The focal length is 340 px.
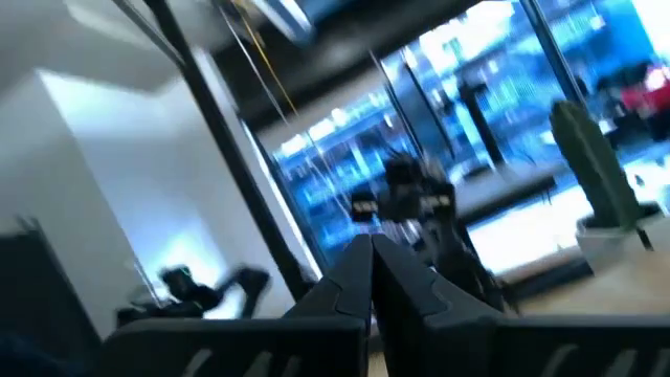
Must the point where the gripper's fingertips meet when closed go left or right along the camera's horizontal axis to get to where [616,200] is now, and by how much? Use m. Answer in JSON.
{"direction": "right", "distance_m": 0.442}

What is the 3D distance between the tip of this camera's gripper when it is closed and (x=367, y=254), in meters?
0.023

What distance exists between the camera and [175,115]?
265.8 cm

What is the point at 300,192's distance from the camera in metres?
3.291

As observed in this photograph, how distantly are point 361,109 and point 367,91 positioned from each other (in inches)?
6.58

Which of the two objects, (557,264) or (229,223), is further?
(229,223)

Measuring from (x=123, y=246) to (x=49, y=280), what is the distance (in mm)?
763

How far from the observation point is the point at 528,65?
118.07 inches

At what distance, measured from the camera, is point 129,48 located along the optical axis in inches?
84.76

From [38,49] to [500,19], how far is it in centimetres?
333.8

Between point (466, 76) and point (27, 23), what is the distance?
3.058 metres

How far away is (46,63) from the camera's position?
1939 millimetres

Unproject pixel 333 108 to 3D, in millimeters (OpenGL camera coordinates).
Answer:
(-68, 742, -3112)

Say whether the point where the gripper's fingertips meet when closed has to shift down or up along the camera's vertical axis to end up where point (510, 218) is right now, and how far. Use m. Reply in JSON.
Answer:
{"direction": "down", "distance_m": 0.068}

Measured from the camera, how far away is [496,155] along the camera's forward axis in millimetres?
1410

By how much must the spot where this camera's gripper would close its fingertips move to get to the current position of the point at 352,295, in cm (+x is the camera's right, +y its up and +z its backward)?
(-0.8, -0.2, 4.4)

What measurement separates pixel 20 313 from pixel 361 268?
4.689 feet

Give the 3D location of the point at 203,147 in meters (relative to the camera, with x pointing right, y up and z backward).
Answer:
(-1.073, 0.330, -2.645)

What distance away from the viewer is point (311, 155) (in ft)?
10.580

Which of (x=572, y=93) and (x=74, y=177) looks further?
(x=572, y=93)

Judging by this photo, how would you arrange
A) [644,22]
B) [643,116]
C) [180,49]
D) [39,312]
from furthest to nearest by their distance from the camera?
[644,22], [643,116], [39,312], [180,49]

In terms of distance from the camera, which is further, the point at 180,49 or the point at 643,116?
the point at 643,116

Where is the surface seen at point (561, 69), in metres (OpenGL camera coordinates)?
(1.937, 1.051, -2.949)

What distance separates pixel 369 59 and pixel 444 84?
733mm

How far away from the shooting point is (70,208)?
1879 mm

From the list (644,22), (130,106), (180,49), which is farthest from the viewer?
(644,22)

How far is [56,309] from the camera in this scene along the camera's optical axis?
1.099m
